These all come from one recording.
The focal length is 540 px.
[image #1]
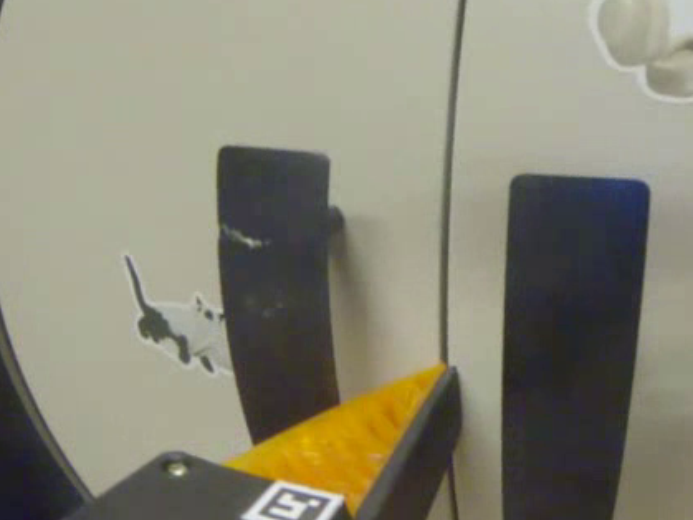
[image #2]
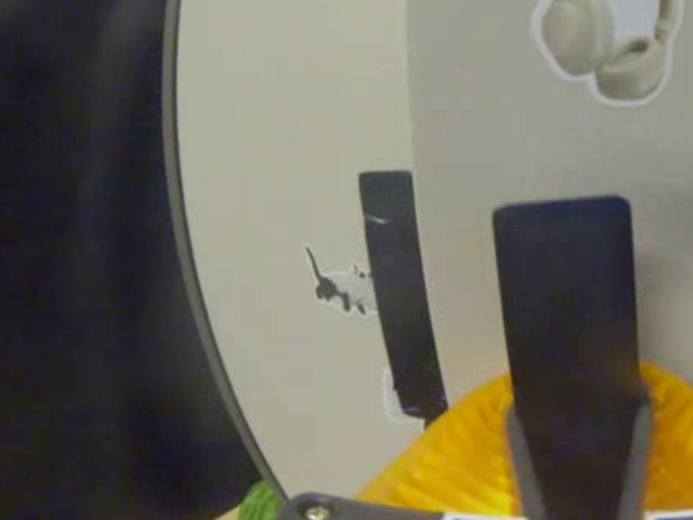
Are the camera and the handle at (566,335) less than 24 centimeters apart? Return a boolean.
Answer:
true
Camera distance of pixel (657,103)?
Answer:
15.6 centimeters
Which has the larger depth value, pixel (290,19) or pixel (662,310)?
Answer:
pixel (290,19)
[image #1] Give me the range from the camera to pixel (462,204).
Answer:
14.4 centimeters
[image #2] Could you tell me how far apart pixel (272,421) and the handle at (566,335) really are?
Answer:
35.6 centimeters
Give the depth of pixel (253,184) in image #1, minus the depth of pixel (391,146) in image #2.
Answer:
-13.8 centimeters
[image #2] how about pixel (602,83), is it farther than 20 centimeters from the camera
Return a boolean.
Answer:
false
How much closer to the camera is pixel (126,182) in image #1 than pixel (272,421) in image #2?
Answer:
23.7 centimeters
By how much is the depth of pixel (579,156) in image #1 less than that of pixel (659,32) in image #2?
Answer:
2.0 centimeters
